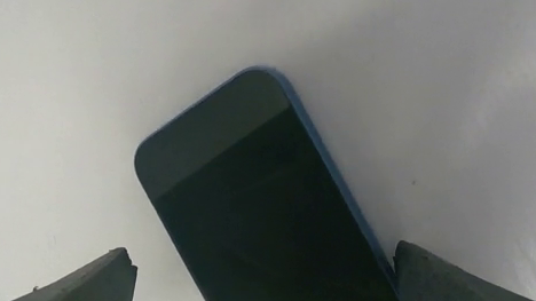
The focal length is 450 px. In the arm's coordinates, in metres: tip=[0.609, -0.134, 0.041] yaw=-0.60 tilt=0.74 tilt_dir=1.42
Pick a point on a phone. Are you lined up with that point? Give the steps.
Phone: pixel (261, 254)
Spot straight below the gripper: (277, 242)
Error right in the picture ≈ -0.006 m
Error up in the picture ≈ -0.005 m
Picture right, in the arm's axes = (cos(yaw), sin(yaw)) = (cos(-0.60), sin(-0.60)) = (0.825, -0.565)
Picture up, in the arm's axes = (-sin(yaw), cos(yaw)) = (0.565, 0.825)
Move = error right * picture right + error up * picture up = -0.006 * (0.825, -0.565) + (-0.005) * (0.565, 0.825) = (-0.008, -0.001) m
New position = tip + move = (0.609, -0.134) + (-0.008, -0.001) = (0.601, -0.135) m
Distance to move = sqrt((-0.008)^2 + (-0.001)^2) = 0.008 m
Lined up (within 0.02 m)? 0.008 < 0.02, so yes
